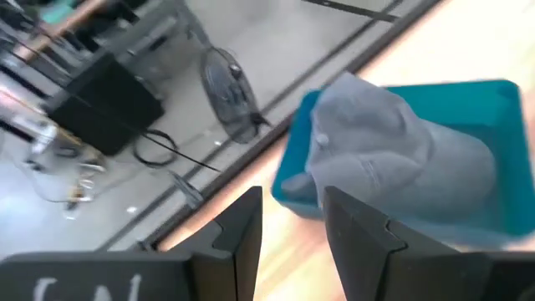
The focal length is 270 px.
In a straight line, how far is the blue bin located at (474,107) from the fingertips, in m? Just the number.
0.347
